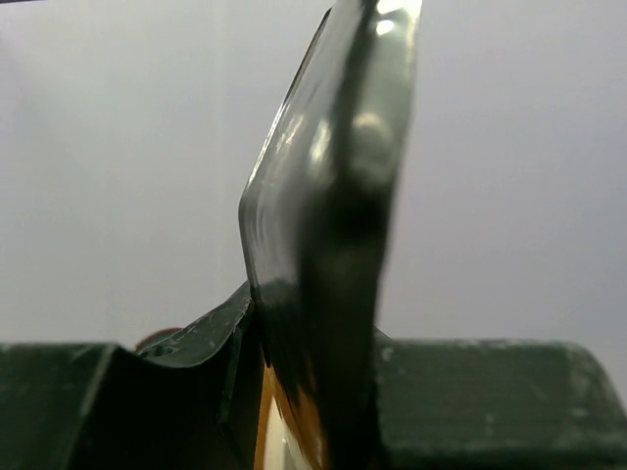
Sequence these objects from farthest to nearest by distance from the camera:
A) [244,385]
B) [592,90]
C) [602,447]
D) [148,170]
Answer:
[148,170] → [592,90] → [244,385] → [602,447]

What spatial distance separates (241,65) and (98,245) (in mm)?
347

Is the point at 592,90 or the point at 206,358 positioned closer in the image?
the point at 206,358

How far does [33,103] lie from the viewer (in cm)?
61.5

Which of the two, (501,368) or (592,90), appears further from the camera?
(592,90)

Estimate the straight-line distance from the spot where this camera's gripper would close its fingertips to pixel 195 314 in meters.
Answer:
0.448

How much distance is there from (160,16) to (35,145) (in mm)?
287

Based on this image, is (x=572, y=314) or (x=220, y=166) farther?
(x=220, y=166)

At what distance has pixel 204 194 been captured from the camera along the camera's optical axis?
56.0 cm

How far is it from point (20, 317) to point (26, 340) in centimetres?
3.8

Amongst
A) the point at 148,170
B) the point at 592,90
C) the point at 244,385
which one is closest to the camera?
the point at 244,385

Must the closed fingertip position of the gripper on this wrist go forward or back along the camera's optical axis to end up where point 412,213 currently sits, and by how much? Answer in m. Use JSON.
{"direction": "forward", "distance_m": 0.350}

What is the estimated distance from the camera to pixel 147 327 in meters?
0.572

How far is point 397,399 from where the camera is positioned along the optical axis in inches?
1.37

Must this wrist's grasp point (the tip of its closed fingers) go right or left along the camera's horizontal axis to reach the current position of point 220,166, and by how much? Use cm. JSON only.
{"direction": "left", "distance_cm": 11.8}

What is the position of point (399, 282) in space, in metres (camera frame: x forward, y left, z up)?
(0.501, -0.121, -0.057)

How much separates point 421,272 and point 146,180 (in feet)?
1.374

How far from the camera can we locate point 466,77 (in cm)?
48.8

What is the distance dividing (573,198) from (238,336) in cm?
50.4

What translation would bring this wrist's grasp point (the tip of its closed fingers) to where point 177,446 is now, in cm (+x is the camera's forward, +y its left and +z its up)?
(-8.9, 1.5, -1.6)

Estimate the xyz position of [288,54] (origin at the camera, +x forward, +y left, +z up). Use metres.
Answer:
(0.540, 0.025, 0.260)

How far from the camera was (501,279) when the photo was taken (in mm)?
475

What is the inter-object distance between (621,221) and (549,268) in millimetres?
95

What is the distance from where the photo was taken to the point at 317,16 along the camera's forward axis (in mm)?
533

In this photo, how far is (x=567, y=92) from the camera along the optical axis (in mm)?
462

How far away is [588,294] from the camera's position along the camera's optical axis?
45.3cm

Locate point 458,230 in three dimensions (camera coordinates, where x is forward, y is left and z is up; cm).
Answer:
(48.7, -19.4, 1.1)
